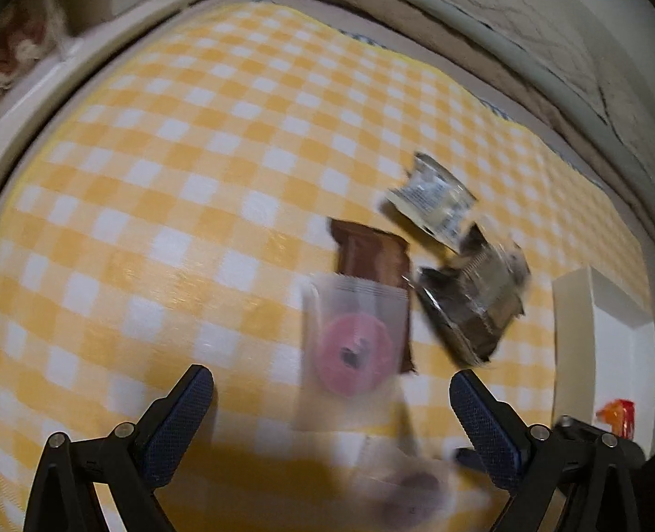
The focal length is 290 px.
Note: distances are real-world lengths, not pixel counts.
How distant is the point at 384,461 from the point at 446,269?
0.115 m

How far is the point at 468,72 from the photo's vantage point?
0.401m

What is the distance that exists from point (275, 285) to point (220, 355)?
0.043 metres

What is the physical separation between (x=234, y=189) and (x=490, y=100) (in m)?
0.445

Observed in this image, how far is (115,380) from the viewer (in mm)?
104

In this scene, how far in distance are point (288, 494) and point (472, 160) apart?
0.975 feet

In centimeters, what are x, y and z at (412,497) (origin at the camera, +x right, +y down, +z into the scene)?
(4.8, 12.9, 12.7)

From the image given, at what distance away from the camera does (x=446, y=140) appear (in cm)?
24.8

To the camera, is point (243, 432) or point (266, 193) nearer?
point (243, 432)

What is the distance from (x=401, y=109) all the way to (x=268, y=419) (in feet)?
0.862

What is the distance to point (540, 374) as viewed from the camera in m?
0.186

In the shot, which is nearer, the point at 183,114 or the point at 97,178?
the point at 97,178

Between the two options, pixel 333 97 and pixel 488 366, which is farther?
pixel 333 97

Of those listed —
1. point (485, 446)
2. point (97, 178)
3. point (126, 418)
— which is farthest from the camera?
point (97, 178)

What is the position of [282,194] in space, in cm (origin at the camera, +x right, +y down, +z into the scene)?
(-2.5, -4.1, 16.6)

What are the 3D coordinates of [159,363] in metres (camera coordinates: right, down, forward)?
(-0.075, 0.042, 0.114)

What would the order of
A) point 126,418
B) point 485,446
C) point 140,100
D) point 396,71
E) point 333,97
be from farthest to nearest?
point 396,71 → point 333,97 → point 140,100 → point 126,418 → point 485,446

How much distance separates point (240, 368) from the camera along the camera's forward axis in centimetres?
12.7

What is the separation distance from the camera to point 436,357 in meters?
0.163

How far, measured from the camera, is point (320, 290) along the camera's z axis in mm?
152

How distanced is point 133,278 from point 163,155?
0.074m

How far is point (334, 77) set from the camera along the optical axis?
0.226m

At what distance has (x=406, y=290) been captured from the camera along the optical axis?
0.163 metres
